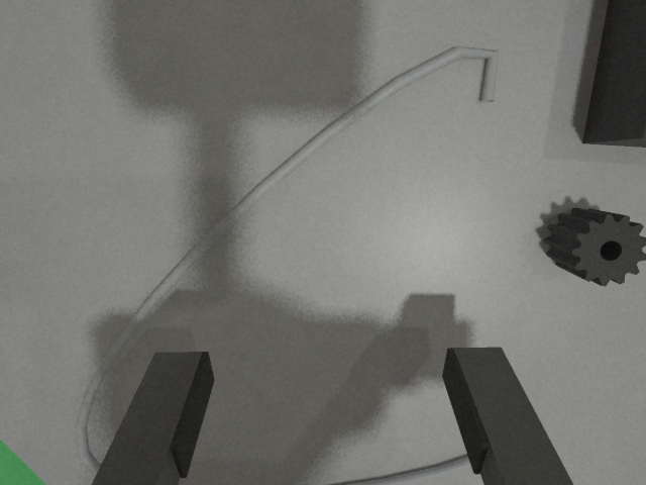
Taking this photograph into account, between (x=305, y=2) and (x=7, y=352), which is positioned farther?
(x=7, y=352)

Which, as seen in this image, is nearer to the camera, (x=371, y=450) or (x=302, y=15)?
(x=302, y=15)

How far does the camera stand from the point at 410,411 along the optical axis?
13.9 centimetres

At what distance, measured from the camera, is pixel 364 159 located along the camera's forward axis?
124mm

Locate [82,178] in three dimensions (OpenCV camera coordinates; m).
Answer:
(-0.079, -0.021, 0.132)

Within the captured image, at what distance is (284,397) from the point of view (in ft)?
0.46

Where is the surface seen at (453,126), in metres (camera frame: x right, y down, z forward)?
(0.039, -0.035, 0.120)

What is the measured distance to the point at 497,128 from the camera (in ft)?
0.39

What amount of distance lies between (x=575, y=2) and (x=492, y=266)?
7.8 centimetres

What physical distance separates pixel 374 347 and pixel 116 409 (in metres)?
0.10

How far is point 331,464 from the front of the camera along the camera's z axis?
0.14m

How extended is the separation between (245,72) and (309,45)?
0.068ft

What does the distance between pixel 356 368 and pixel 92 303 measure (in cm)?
9.5

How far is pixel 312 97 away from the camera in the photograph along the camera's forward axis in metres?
0.12

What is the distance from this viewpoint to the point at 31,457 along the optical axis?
15.5 centimetres

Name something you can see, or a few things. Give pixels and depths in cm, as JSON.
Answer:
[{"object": "gear", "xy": [587, 239], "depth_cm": 10.7}]

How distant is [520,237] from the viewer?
0.12 m
